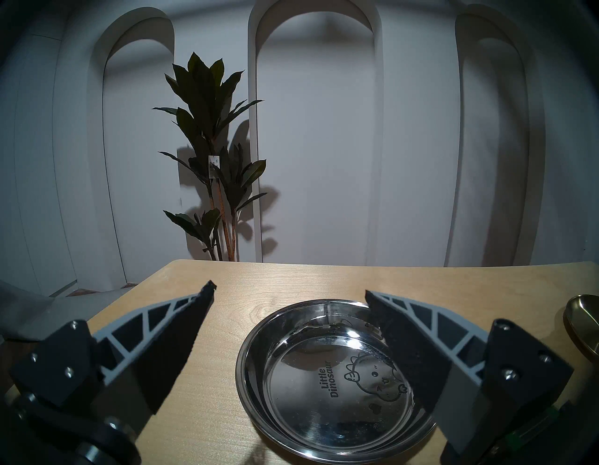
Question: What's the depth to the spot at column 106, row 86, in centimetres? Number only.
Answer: 147.2

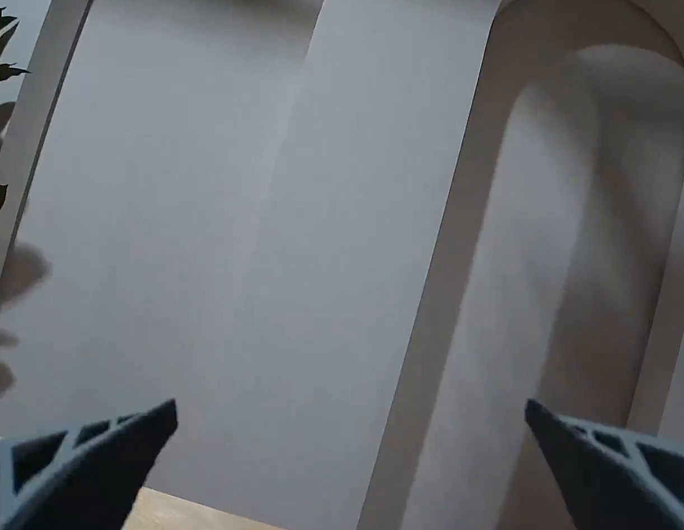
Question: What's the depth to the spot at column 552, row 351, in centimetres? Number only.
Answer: 170.3

